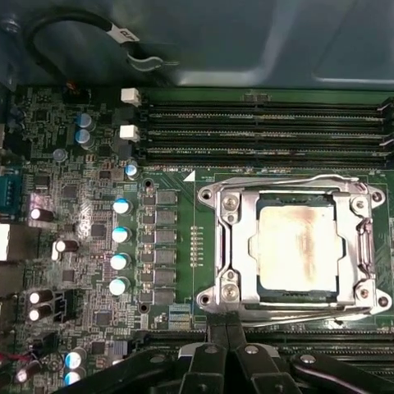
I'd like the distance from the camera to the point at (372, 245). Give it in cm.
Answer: About 16.8 centimetres.
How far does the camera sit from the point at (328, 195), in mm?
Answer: About 173 millimetres.
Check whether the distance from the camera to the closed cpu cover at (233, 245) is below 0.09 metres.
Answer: No.
